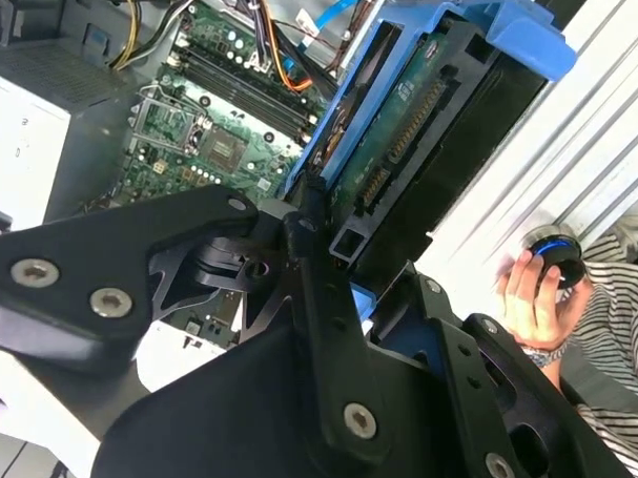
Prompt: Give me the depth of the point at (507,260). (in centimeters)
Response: approx. 53.0cm

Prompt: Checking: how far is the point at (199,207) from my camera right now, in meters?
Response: approx. 0.100m

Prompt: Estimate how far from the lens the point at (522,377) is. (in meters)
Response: approx. 0.101m

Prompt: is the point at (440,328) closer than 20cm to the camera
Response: yes

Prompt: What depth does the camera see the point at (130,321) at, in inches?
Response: approx. 2.6in

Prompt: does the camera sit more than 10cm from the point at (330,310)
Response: no

